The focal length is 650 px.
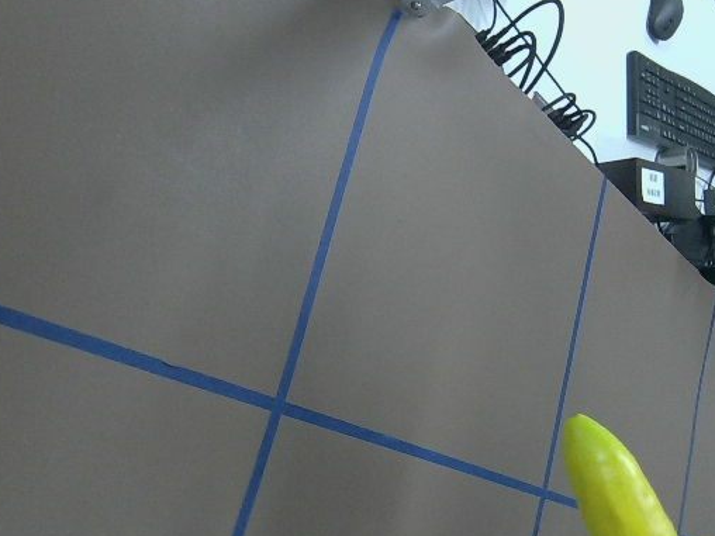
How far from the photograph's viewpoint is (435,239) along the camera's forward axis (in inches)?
24.09

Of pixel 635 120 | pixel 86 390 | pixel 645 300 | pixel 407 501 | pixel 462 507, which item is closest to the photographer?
pixel 86 390

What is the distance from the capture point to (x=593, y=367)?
0.811 metres

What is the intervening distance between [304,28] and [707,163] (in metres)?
1.084

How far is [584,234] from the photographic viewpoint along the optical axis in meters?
0.802

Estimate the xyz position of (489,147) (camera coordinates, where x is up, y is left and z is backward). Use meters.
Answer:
(0.123, -0.133, -0.672)

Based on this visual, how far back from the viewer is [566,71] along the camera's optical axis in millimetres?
979

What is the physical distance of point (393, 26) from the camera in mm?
580

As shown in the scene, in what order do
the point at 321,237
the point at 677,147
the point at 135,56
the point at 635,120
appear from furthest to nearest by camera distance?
the point at 677,147 → the point at 635,120 → the point at 321,237 → the point at 135,56

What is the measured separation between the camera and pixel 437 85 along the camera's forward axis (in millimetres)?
618

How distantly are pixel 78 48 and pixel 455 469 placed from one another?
47.8 cm

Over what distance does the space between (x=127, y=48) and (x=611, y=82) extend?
2.897 ft

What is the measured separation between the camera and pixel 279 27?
0.495 m

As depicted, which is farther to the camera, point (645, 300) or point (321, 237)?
point (645, 300)

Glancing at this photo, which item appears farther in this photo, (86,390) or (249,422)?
(249,422)

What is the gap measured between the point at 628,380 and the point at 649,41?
25.54 inches

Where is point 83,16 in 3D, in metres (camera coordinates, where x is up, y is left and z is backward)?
(0.153, 0.166, -0.395)

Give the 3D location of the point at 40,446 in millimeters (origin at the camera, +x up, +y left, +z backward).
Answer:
(-103, 183, -370)

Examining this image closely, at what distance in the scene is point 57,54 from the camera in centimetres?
38.3

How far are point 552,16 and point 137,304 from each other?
78.3 cm

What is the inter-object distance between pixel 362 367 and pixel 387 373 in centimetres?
3.1

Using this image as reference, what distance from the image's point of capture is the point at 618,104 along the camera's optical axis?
3.584 ft

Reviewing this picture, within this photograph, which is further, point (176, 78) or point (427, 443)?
point (427, 443)
